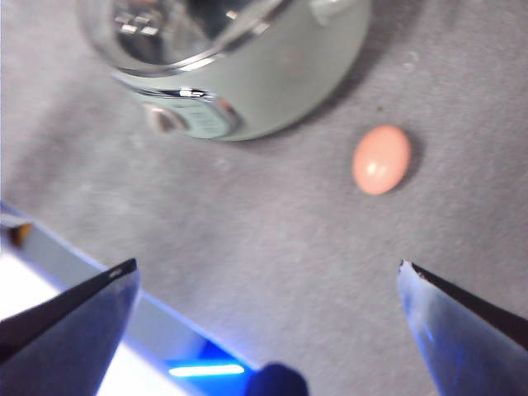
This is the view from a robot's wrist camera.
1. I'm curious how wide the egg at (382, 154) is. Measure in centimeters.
4.4
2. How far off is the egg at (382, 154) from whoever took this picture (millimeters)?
296
